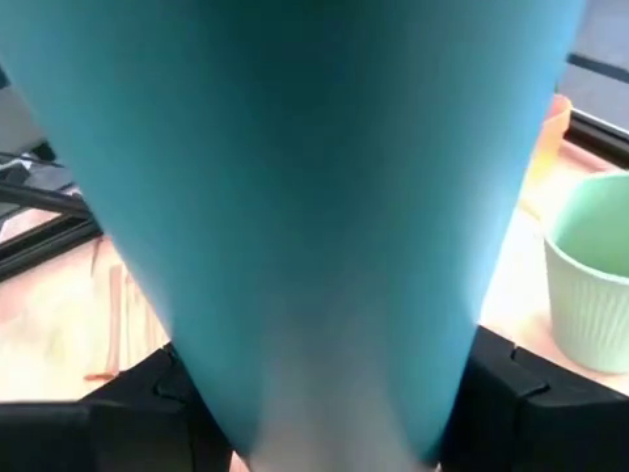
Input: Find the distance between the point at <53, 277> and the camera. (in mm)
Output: That's 535 millimeters.
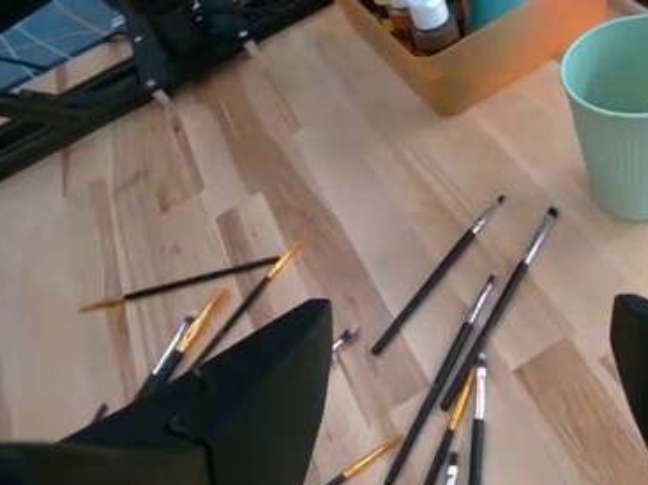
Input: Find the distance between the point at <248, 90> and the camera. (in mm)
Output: That's 593 millimeters.
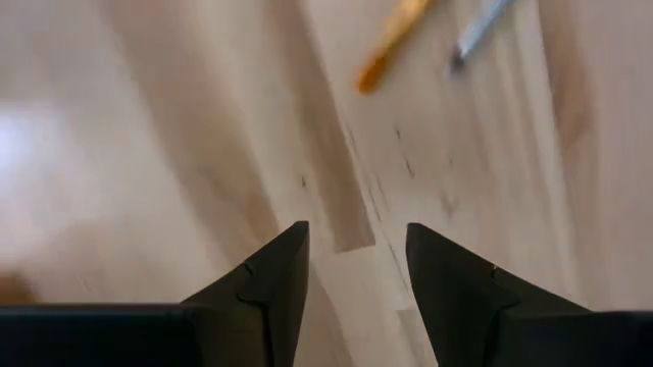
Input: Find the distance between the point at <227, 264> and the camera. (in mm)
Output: That's 173 millimeters.
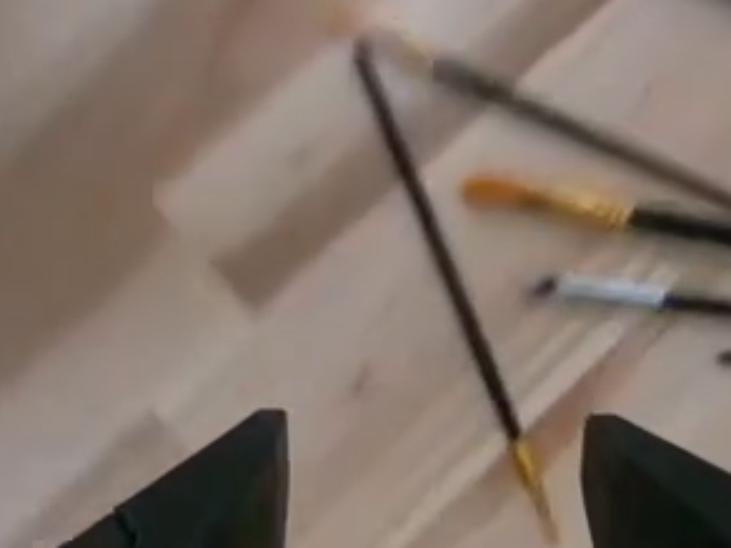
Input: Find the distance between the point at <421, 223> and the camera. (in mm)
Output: That's 244 millimeters.
